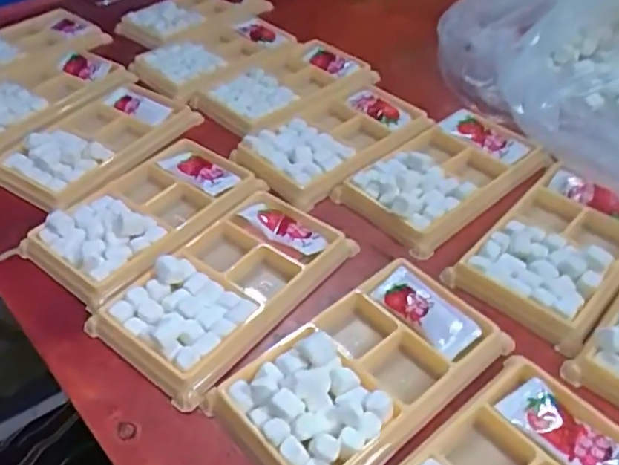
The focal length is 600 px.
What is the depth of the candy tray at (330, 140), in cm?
42.9
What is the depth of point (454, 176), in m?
0.39
